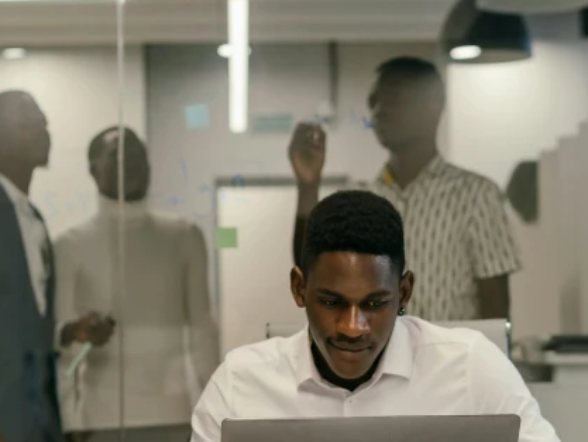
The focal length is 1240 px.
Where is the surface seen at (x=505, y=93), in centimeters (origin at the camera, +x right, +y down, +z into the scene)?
(69, -41, 408)

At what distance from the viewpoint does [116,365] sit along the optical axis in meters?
4.02

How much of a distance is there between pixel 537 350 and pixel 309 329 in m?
1.75

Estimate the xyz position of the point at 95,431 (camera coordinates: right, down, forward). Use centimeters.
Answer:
(-65, 68, 401)

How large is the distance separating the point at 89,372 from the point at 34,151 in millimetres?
744

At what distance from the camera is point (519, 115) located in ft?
13.3

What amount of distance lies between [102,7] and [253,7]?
494 millimetres

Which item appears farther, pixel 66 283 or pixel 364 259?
pixel 66 283

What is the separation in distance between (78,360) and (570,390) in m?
1.59

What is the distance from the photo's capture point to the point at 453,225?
4.05 meters

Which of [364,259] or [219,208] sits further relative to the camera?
[219,208]

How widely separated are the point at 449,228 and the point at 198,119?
891 mm

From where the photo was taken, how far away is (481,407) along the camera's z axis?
7.92ft

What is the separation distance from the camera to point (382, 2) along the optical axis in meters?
4.09

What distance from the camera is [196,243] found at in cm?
403

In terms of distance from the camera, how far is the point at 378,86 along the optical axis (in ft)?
13.4

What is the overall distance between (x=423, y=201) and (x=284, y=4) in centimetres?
79

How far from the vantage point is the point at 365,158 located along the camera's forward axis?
13.3 feet

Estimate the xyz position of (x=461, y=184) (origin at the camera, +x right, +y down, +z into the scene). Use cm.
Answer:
(54, -12, 404)

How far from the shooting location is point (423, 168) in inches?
160
